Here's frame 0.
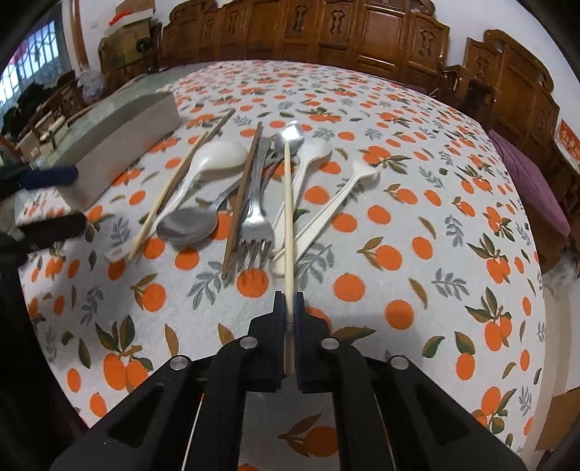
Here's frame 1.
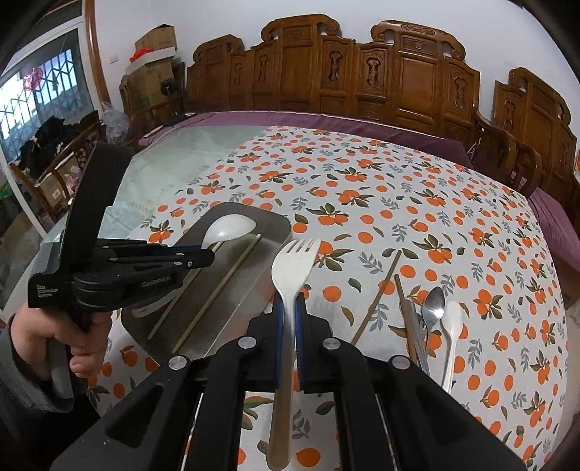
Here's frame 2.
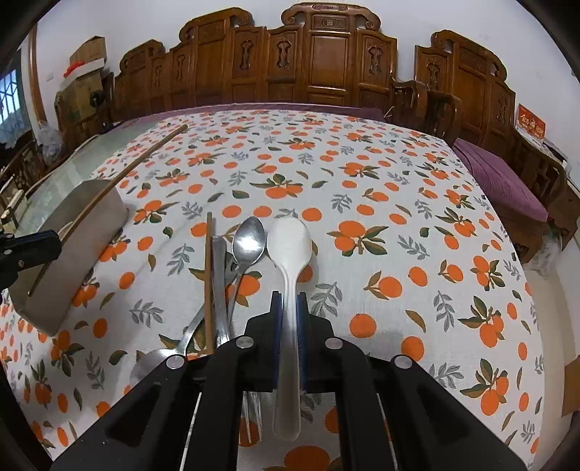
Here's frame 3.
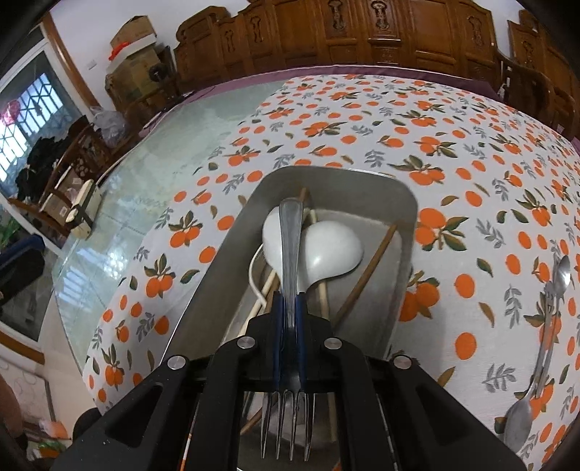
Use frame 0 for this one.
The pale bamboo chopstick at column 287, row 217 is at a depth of 16.2 centimeters.
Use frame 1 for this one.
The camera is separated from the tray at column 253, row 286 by 20.2 centimeters.
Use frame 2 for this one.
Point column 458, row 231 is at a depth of 21.9 centimeters.
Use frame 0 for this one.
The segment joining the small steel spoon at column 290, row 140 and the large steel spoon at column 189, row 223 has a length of 12.8 centimeters.
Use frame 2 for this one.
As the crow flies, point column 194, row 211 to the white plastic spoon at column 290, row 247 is 15.5 centimeters.
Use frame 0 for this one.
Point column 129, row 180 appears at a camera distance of 20.5 centimeters.
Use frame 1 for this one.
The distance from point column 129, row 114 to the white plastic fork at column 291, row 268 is 214.3 centimeters.
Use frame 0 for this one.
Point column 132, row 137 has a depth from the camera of 20.4 centimeters.
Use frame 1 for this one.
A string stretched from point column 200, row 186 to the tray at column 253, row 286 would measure 32.2 centimeters.
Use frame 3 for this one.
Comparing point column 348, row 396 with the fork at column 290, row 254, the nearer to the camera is point column 348, row 396.
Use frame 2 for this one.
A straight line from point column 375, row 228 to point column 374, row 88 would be 107.4 centimeters long.
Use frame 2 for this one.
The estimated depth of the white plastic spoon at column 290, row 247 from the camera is 14.3 centimeters.
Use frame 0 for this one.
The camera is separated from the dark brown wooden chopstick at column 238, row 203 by 17.1 centimeters.
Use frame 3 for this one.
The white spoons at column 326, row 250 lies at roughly 16.6 centimeters from the camera.
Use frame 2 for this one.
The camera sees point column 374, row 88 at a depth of 87.6 centimeters.
